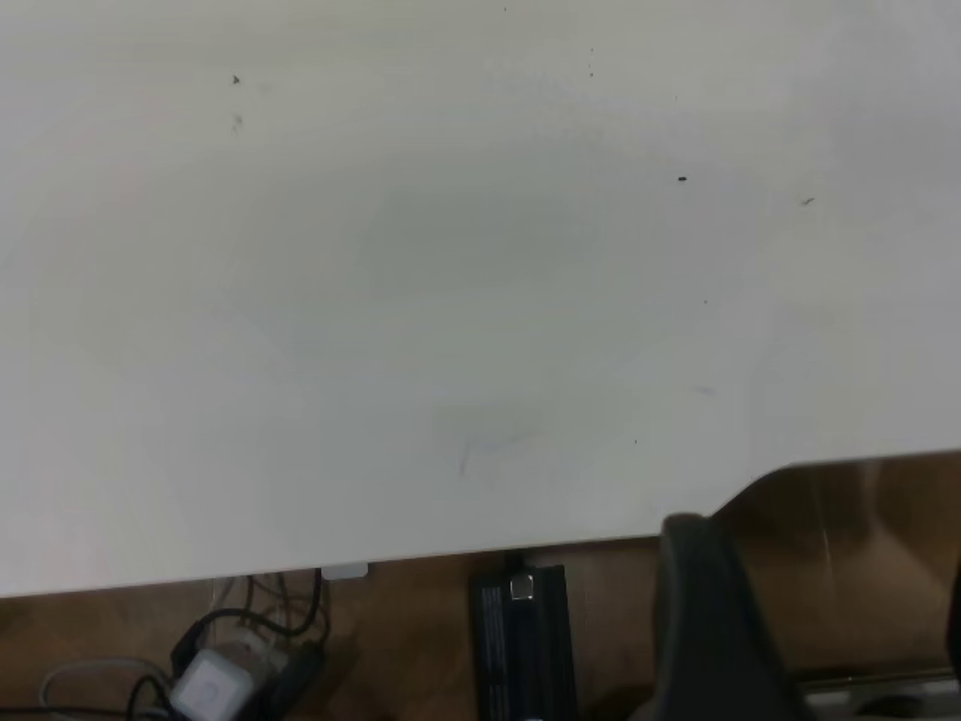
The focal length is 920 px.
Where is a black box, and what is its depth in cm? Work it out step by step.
Pixel: (518, 646)
Endpoints: (474, 650), (571, 641)
Size in pixels = √((571 - 474)² + (650 - 641)²) = 97 px
Physical size ≈ 12.8 cm
Depth = focal length · physical size / size in pixels = 920 · 12.8 / 97 = 121.4 cm
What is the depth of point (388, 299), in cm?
41.4
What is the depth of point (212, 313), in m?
0.414
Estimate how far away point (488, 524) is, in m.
0.393
